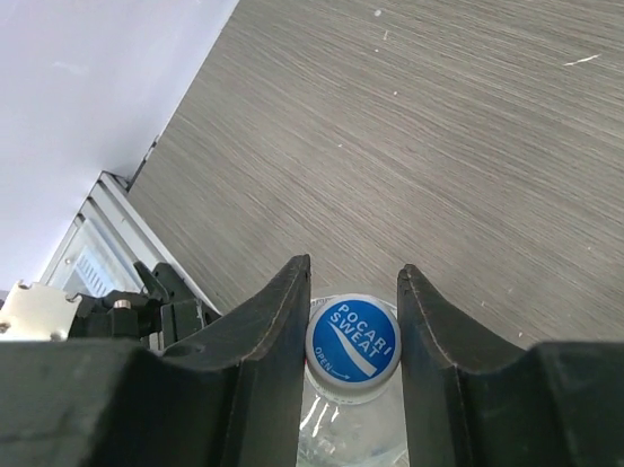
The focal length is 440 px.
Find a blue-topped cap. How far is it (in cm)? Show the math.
Position in the image: (352, 335)
Edge pixels: (353, 293), (353, 396)
Span in the image = 396 - 293 = 103 px
Real span ≈ 2.9 cm
Depth = focal length · real span / span in the image = 440 · 2.9 / 103 = 12.4 cm
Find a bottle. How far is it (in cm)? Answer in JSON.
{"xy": [352, 429], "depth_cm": 15.1}
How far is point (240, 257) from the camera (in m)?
0.469
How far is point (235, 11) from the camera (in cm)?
56.2
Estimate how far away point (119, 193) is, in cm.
60.6
